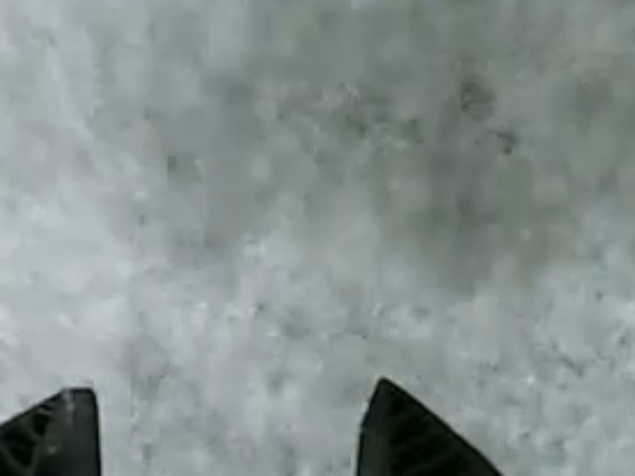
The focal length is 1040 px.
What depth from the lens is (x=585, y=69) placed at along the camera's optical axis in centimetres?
14.2

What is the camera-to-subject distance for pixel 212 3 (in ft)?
0.42

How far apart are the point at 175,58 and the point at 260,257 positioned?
30 millimetres

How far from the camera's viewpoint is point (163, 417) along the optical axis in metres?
0.15

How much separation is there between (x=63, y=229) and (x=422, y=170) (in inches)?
1.92

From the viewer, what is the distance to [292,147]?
138 millimetres

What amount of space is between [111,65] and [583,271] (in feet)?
0.24

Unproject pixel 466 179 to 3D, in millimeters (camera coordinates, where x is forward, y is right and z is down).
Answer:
(145, 20, -8)

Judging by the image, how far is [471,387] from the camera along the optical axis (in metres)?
0.16

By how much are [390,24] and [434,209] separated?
1.05 inches

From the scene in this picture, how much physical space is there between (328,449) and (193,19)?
0.226 feet

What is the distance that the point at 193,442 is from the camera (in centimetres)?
15.6

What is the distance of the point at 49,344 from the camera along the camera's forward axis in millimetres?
144

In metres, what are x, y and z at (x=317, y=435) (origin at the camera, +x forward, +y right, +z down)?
(0.158, 0.000, 0.030)

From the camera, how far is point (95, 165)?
0.13m

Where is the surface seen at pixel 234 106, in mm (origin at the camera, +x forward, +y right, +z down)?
(134, -10, -17)

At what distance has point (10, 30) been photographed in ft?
0.41
